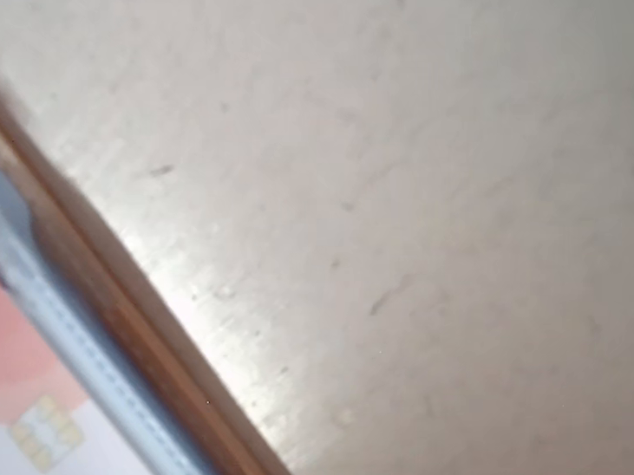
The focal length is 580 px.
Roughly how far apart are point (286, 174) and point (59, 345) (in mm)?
38

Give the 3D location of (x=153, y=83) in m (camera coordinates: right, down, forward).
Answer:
(-0.022, -0.018, 0.078)

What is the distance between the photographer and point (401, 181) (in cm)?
7.4

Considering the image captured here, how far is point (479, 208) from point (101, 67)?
5.1 cm

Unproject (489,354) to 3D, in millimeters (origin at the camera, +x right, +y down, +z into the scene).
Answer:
(21, 14, 75)

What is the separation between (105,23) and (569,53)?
0.180 feet

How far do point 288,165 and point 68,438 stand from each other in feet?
0.16

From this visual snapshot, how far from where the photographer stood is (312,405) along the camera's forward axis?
80 mm

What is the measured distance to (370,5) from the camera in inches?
2.83

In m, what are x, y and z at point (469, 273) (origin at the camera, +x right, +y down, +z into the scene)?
(0.018, 0.005, 0.074)

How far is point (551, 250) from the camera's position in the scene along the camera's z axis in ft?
0.23

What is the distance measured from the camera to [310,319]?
79 millimetres

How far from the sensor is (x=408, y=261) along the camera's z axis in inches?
2.96

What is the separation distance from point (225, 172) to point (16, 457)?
52 millimetres

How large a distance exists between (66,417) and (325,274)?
42mm

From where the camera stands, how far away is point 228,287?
0.263 ft

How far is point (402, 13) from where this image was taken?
71 millimetres

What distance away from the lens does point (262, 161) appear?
0.252ft
